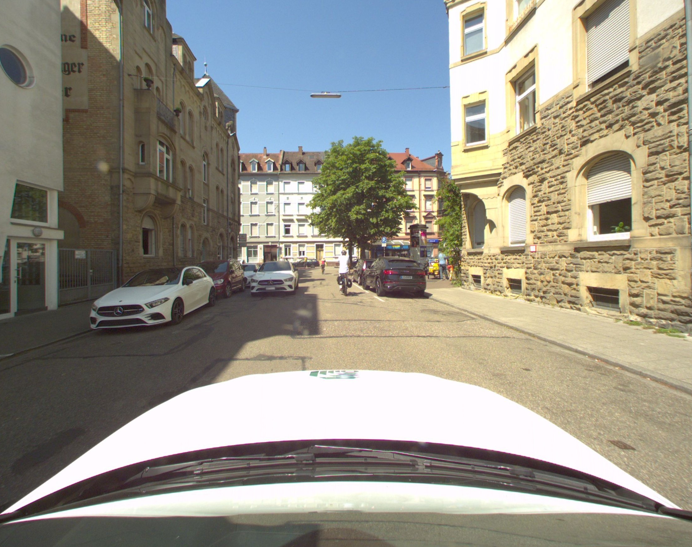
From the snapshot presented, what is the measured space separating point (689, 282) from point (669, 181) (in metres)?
1.93

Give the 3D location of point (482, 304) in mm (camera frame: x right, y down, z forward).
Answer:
(4315, 942, 9934)

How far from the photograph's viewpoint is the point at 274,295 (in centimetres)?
1226

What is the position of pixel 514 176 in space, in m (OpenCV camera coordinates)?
(5.77, -3.32, 10.54)

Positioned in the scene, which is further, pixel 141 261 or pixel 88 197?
pixel 141 261

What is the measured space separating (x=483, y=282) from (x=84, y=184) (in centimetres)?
1713

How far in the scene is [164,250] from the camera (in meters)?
15.7

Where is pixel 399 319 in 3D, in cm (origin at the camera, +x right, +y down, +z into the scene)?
(129, 111, 763)

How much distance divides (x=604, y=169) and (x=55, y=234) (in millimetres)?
15458

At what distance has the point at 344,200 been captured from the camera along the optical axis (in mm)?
21306

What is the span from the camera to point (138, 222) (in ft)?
43.6

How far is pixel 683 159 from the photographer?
19.1ft

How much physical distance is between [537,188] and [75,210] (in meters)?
17.4

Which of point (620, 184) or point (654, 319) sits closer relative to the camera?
point (654, 319)

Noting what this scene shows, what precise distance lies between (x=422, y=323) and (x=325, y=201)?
17134 mm

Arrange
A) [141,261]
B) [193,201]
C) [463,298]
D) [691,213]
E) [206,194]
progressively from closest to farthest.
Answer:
[691,213], [463,298], [141,261], [193,201], [206,194]

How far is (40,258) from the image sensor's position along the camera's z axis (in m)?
8.77

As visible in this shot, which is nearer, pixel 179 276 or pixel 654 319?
pixel 654 319

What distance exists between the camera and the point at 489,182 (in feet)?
38.2

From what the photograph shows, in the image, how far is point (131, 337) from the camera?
622cm

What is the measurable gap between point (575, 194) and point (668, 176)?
2.12m

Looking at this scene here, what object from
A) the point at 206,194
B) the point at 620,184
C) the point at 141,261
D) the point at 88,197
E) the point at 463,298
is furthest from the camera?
the point at 206,194

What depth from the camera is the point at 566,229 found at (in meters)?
8.54
